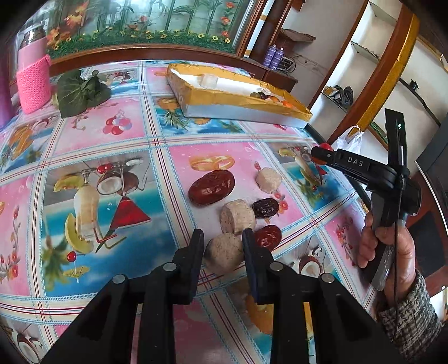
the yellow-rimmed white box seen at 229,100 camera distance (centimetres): 22.7
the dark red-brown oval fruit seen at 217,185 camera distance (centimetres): 14.5
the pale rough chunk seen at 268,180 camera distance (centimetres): 18.0
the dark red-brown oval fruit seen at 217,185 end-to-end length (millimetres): 45
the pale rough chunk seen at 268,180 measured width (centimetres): 2.7
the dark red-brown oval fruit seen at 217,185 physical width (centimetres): 2.5
